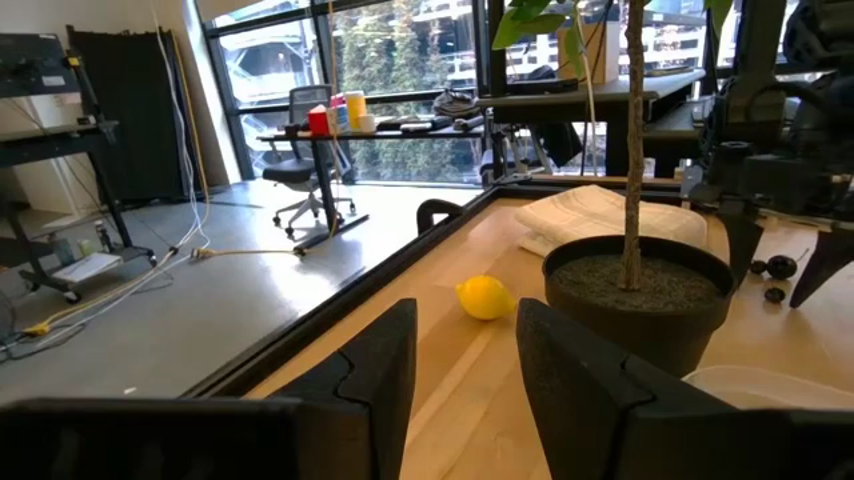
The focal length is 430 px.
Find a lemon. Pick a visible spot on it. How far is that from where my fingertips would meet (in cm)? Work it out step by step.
Where the fingertips would meet: pixel (471, 319), depth ≈ 11.0 cm
Lemon: pixel (483, 296), depth ≈ 42.1 cm
Forward = object depth - fingertip depth = 42.1 - 11.0 = 31.1 cm
Right of the fingertips ≈ 4.1 cm
Down from the fingertips ≈ 3.2 cm
Total distance = √(forward² + right² + down²) = √(31.1² + 4.1² + 3.2²) = 31.5 cm
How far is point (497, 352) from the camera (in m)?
0.39
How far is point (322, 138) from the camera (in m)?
2.57
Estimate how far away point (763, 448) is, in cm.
3.8
